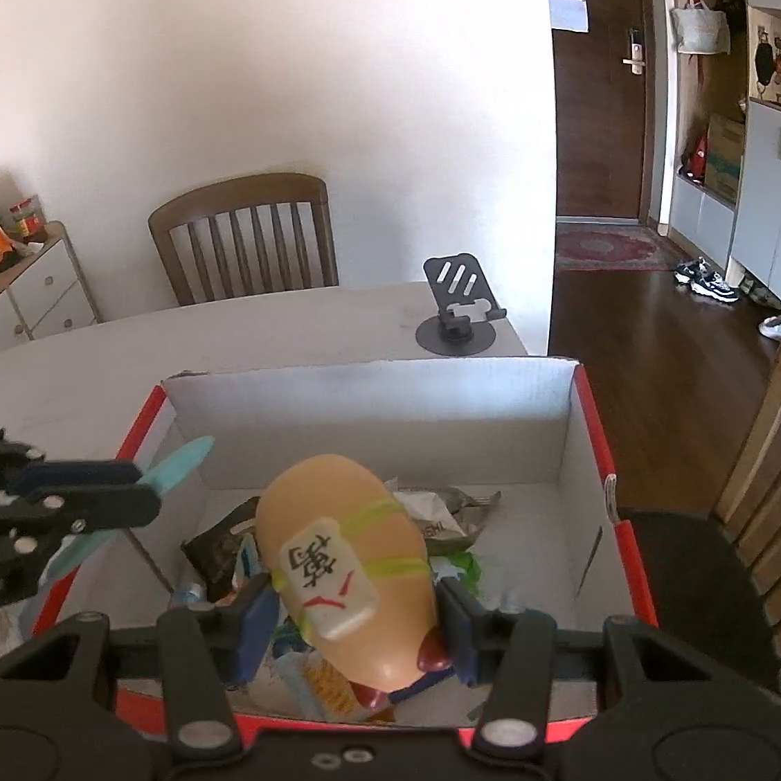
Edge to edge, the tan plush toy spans 3.9 centimeters.
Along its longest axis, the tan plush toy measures 6.6 centimeters.
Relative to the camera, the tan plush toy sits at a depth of 12.4 centimeters.
